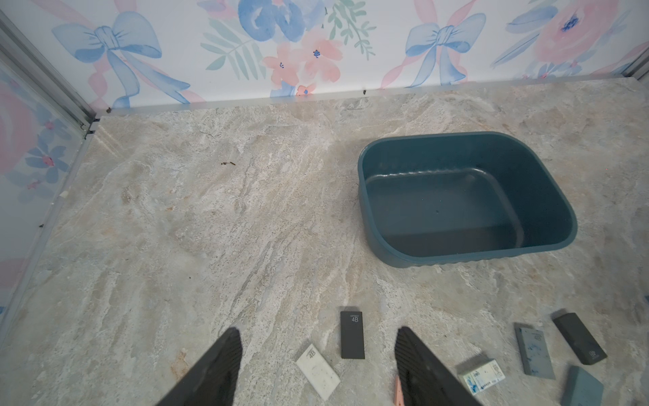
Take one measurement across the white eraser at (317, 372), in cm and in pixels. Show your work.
True size ≈ 2.5 cm
Endpoints: (308, 380), (328, 364)
Size in the image = √((328 - 308)² + (380 - 364)²) = 26 px
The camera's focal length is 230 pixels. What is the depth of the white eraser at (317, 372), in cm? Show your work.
Depth = focal length × true size / size in the image = 230 × 2.5 / 26 = 22.1 cm
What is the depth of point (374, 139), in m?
0.40
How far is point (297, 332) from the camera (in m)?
0.26
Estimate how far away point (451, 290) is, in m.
0.28
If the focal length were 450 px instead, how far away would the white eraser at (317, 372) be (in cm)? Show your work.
Depth = focal length × true size / size in the image = 450 × 2.5 / 26 = 43.3 cm
